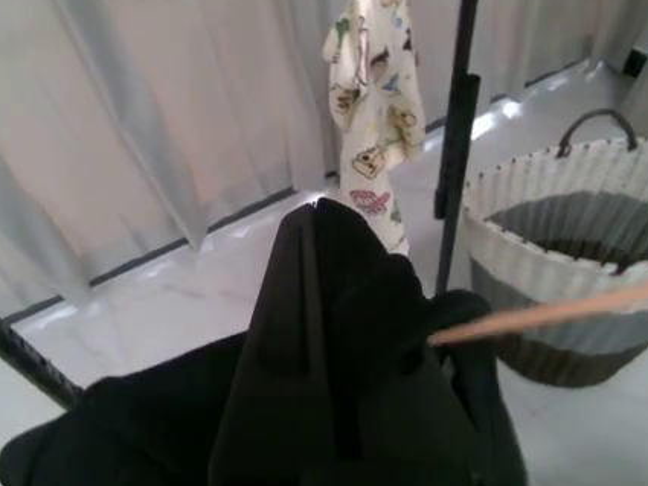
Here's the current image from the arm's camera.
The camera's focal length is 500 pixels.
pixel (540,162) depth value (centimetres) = 105
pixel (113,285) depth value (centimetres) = 147
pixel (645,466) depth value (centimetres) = 107
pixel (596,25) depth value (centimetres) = 184
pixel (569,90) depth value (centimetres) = 188
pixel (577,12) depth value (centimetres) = 178
